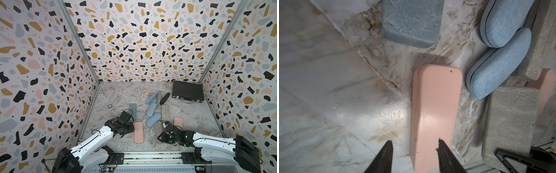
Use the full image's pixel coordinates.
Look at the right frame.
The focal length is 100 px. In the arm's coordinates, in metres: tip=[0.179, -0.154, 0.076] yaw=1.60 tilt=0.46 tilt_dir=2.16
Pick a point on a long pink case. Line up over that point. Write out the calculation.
Long pink case: pixel (435, 112)
Where the gripper would land: (400, 114)
Gap right in the image ≈ 0.042 m
Gap up in the image ≈ 0.009 m
Image right, in the arm's axes = (cos(yaw), sin(yaw)) = (cos(1.60), sin(1.60)) = (-0.029, 1.000)
Image up, in the arm's axes = (-sin(yaw), cos(yaw)) = (-1.000, -0.029)
Move = gap right * image right + gap up * image up = 0.042 * (-0.029, 1.000) + 0.009 * (-1.000, -0.029) = (-0.010, 0.042) m
Goal = tip + move = (0.179, -0.154) + (-0.010, 0.042) = (0.169, -0.112) m
Distance to move = sqrt((-0.010)^2 + 0.042^2) = 0.043 m
Lined up before the move (within 0.02 m)? 0.043 >= 0.02, so no
